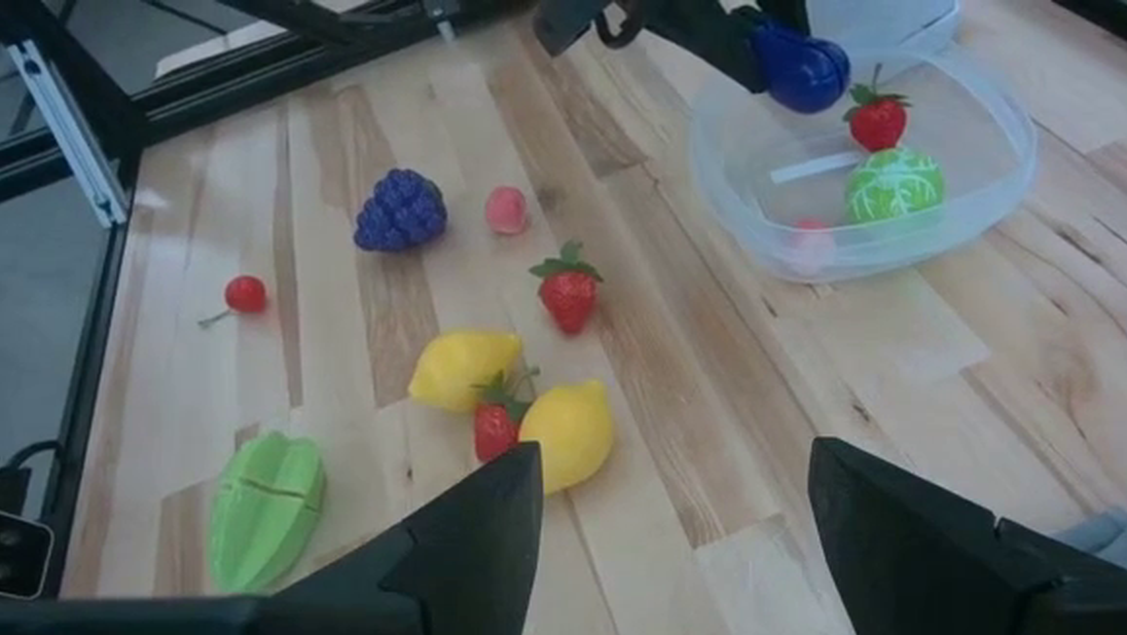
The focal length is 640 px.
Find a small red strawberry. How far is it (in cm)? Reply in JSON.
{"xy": [569, 275], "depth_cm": 35.6}
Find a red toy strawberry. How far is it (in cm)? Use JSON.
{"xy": [876, 119], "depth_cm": 37.6}
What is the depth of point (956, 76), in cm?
37.1
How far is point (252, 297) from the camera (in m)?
0.422
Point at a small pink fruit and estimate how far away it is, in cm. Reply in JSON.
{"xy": [505, 203], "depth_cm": 41.6}
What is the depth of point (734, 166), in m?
0.417
